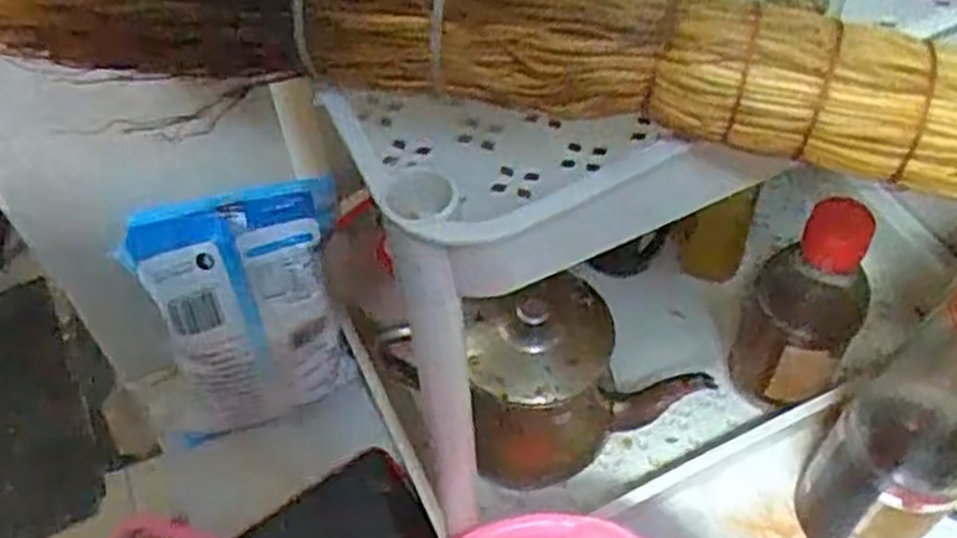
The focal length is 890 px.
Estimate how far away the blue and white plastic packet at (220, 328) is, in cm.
48.3
